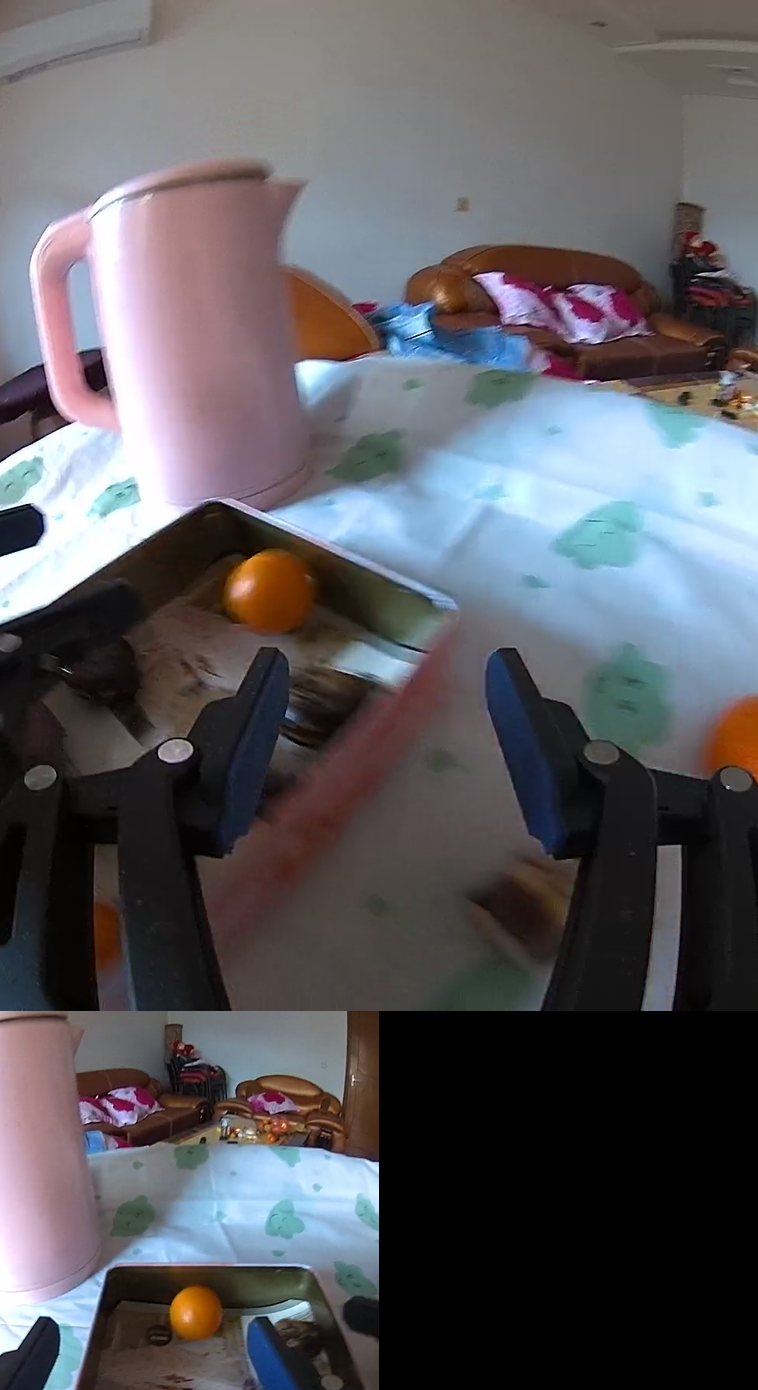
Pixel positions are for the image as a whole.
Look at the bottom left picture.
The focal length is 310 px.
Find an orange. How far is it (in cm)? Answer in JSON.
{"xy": [195, 1312], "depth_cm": 18.9}
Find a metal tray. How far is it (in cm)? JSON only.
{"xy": [211, 1275], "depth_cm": 21.3}
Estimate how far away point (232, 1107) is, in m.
3.170
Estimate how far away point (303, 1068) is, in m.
3.286
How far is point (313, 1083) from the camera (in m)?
3.120
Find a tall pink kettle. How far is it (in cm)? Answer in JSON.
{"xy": [9, 1148], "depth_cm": 18.9}
